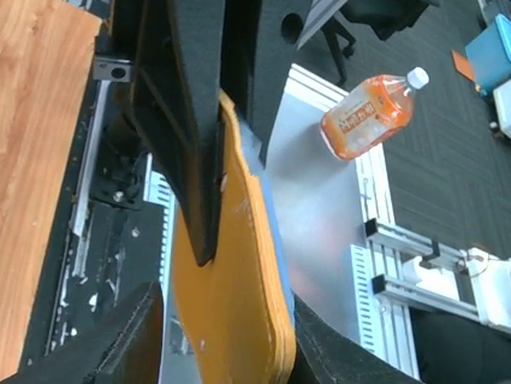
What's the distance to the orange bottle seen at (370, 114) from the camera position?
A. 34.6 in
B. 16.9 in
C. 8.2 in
A.
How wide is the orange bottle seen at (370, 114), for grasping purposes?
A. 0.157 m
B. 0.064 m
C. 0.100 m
C.
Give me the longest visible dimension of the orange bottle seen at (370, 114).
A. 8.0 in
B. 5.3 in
A.
